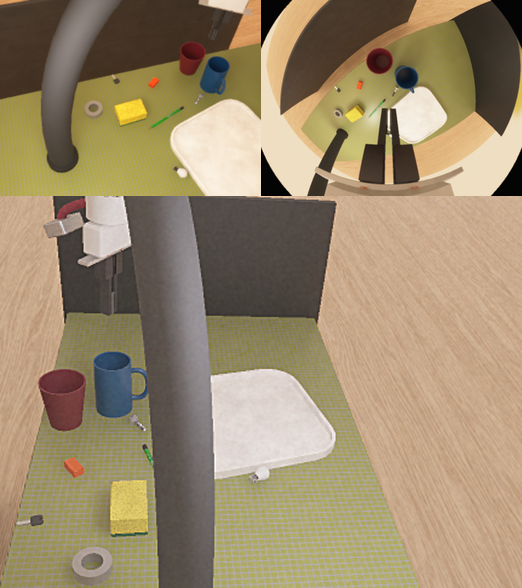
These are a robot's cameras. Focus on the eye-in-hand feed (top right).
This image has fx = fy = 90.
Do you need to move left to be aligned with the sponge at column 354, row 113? Yes
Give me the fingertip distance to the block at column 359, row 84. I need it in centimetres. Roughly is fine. My estimate: 27 cm.
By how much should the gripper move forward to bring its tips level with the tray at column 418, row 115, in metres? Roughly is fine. Still 0.23 m.
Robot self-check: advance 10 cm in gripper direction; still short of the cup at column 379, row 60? Yes
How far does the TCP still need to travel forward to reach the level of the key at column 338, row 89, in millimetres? Around 251 mm to go.
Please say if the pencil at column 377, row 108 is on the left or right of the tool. Should be left.
